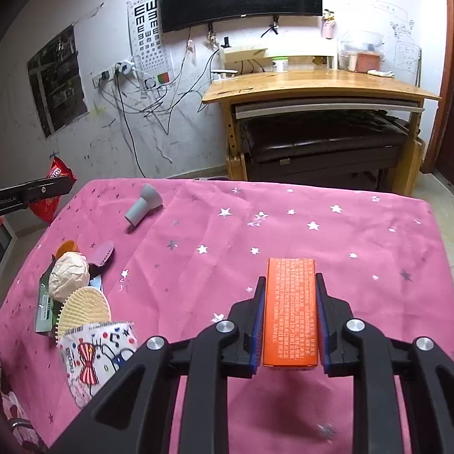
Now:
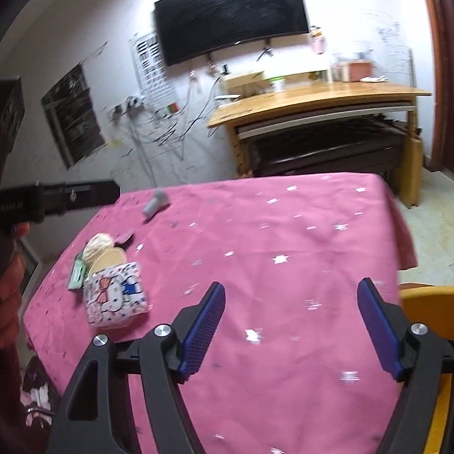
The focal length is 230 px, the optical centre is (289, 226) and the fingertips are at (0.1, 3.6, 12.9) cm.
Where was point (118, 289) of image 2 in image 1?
[109, 369]
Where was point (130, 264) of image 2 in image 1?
[121, 327]
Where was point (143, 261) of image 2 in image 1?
[132, 303]
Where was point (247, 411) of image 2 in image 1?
out of view
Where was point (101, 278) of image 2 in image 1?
[81, 343]
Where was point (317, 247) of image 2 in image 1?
[385, 306]
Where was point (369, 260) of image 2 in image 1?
[446, 327]
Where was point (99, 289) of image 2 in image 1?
[81, 360]
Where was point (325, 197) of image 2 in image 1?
[380, 229]
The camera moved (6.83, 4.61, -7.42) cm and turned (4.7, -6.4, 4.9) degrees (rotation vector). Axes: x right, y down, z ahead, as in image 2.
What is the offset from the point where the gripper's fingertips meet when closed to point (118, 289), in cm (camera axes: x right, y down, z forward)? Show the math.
In image 1: (109, 369)
Lens distortion: too large to triangulate
Estimated depth ≈ 16.8 cm
Right of the camera ≈ -16.2 cm
Down from the camera ≈ 6.0 cm
From the fingertips = (right, down, depth) - fingertips = (-16.2, 6.0, 16.8) - (0.1, 3.6, 12.9) = (-16.3, 2.4, 3.9) cm
Between the fingers? no
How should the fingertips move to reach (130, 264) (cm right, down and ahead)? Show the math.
In image 1: (121, 327)
Lens distortion: too large to triangulate
Estimated depth ≈ 18.8 cm
Right of the camera ≈ -15.8 cm
Down from the camera ≈ 3.8 cm
From the fingertips = (right, down, depth) - fingertips = (-15.8, 3.8, 18.8) - (0.1, 3.6, 12.9) = (-15.9, 0.2, 5.9) cm
Between the fingers? no
